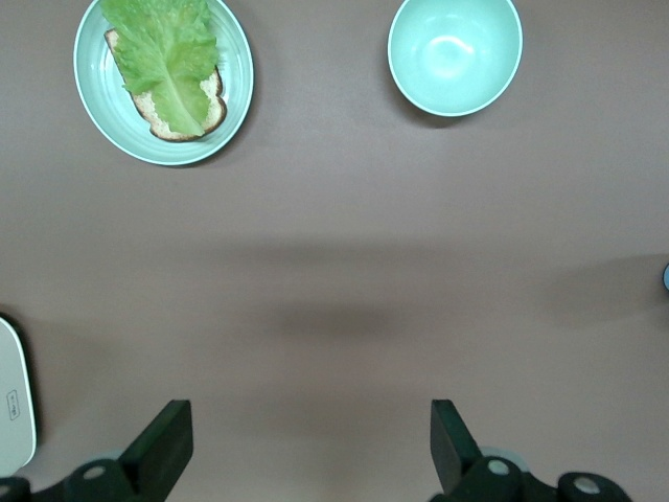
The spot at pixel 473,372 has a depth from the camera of 21.1 inches.
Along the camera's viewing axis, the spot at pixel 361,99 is 18.4 inches out.
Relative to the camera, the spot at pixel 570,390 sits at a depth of 21.3 inches.
